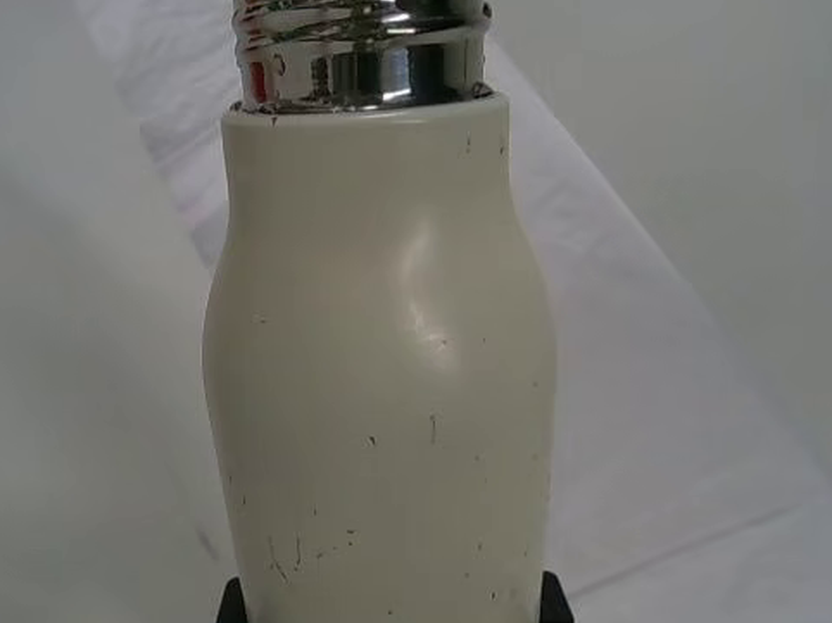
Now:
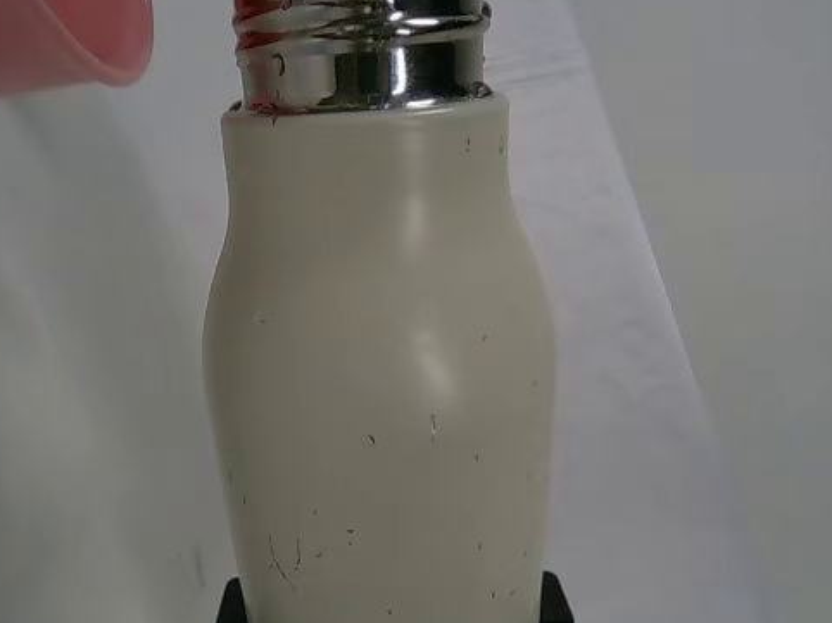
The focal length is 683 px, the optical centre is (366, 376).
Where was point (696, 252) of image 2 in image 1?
[595, 100]
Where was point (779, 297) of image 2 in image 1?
[689, 108]
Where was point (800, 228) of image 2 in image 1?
[684, 34]
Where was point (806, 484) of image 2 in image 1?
[786, 271]
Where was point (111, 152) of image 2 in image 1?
[0, 236]
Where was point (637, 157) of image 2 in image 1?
[508, 35]
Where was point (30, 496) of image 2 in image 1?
[4, 526]
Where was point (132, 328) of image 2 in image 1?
[70, 372]
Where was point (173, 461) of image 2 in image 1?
[151, 467]
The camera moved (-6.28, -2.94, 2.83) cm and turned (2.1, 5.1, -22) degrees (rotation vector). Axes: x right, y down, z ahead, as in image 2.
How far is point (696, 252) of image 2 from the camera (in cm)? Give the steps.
In image 1: (595, 100)
Lens distortion: small
Without the rotation = (595, 100) rotated by (-2.1, -5.1, 22) degrees = (606, 226)
Parallax in x = 606 - 696 = -90 px
Pixels from centre = 606 - 366 = 240 px
Depth = (focal length · move right - pixels from centre · move ahead) / parallax = (683 · (-6.28) - 240 · 2.83) / (-90) = (-4289.24 - 679.2) / (-90) = -4968.44 / (-90) = 55.2 cm
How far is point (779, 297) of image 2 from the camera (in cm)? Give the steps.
In image 1: (689, 108)
Lens distortion: small
Without the rotation = (689, 108) rotated by (-2.1, -5.1, 22) degrees = (683, 268)
Parallax in x = 683 - 779 = -96 px
Pixels from centre = 683 - 366 = 317 px
Depth = (focal length · move right - pixels from centre · move ahead) / parallax = (683 · (-6.28) - 317 · 2.83) / (-96) = (-4289.24 - 897.11) / (-96) = -5186.35 / (-96) = 54.0 cm
